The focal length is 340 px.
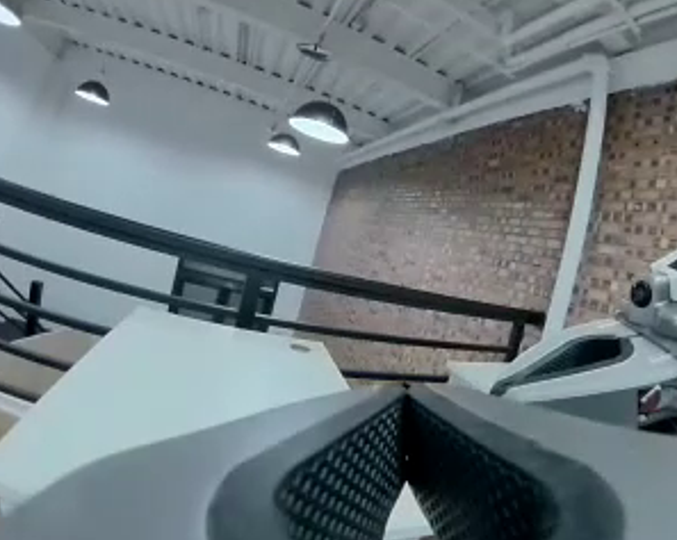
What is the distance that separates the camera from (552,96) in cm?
188.2

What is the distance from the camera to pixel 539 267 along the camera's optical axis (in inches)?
74.67

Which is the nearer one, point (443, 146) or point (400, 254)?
point (443, 146)

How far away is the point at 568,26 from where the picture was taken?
152.7cm

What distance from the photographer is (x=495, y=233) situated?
2.31 meters

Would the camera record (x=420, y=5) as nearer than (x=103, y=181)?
Yes

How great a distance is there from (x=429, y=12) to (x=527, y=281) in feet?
6.95

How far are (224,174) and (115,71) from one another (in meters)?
2.48

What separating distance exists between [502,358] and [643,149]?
1.54 meters

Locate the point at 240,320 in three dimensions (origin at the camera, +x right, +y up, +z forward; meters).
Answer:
(-0.365, -0.189, 1.295)

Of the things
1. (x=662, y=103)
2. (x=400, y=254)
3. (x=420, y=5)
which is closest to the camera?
(x=662, y=103)

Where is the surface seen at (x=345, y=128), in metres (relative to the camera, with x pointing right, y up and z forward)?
(0.030, 1.100, 2.540)

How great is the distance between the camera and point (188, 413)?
2.033 ft

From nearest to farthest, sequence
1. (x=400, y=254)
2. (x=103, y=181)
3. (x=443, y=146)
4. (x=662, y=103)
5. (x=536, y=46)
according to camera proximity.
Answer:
(x=662, y=103)
(x=536, y=46)
(x=443, y=146)
(x=400, y=254)
(x=103, y=181)

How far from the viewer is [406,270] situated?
343.0 cm

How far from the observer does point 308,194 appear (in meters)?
5.92

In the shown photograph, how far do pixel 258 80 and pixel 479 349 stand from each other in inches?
163.48

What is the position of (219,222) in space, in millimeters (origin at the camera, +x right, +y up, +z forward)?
(-1949, 748, 5574)

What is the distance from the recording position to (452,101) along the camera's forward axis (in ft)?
9.94

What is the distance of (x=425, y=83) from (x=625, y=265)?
97.96 inches

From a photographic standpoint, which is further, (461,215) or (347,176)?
(347,176)

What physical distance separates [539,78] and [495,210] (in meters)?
1.03

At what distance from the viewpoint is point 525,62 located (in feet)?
5.82
